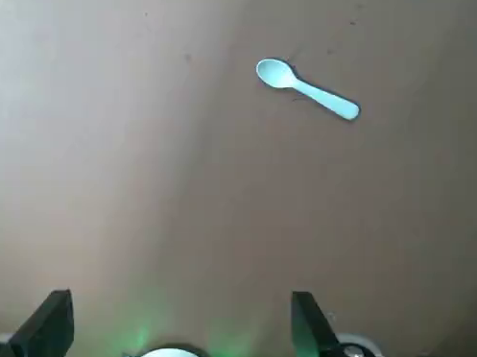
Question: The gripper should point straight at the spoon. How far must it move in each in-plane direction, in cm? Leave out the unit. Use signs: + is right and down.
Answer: [14.6, -11.7]

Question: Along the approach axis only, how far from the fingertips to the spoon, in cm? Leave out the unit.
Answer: 35.7

